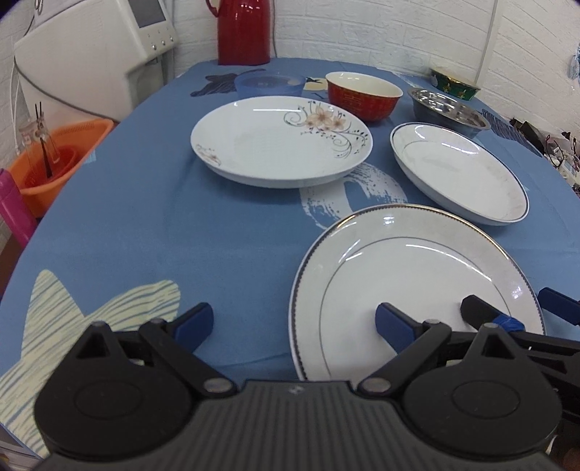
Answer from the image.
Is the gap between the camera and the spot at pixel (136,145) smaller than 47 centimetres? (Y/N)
Y

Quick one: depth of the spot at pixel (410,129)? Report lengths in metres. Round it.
0.29 metres

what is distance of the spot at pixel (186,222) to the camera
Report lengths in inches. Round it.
8 inches

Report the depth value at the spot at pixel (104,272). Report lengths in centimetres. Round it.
16 centimetres

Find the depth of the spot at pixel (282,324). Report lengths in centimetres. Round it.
15 centimetres

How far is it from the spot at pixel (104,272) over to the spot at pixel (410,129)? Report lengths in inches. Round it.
14 inches

